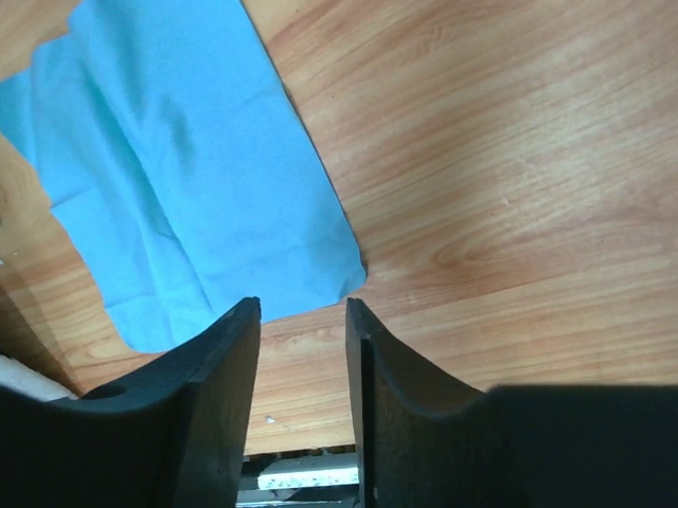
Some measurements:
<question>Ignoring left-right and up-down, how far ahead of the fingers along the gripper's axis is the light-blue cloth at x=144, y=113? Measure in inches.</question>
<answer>Roughly 2.8 in.</answer>
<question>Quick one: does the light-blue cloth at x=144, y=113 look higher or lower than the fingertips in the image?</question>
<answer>Higher.</answer>
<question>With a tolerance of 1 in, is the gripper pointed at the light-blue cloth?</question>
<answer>No</answer>
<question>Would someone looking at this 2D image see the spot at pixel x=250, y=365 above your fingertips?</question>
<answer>No.</answer>
